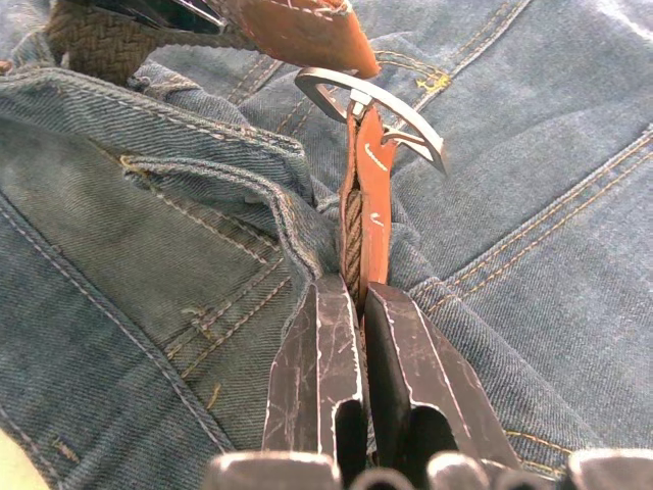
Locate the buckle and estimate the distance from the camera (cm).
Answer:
[371, 107], 11.1 cm

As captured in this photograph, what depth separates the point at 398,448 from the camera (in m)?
0.065

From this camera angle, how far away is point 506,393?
127 mm

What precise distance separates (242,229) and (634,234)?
159 millimetres

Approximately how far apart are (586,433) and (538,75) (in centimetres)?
16.1

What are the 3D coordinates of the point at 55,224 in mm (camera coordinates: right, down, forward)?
(-99, -7, 148)

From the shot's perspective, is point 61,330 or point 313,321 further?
point 61,330

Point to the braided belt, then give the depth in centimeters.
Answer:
[352,239], 10.2 centimeters

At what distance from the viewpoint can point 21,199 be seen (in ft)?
0.498

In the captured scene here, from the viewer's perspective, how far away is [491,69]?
196 mm

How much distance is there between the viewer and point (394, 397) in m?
0.065

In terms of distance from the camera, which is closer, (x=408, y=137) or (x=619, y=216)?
(x=408, y=137)

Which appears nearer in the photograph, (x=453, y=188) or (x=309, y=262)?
(x=309, y=262)

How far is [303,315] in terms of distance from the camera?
0.076 metres

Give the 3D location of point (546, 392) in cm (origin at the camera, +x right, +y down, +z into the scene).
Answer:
(7.4, 4.9, 13.2)

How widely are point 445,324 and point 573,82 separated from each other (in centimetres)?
14.6

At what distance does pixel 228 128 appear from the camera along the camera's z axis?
11.5 cm

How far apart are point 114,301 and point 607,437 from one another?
17.0cm

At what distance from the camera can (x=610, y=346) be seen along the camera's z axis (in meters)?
0.144
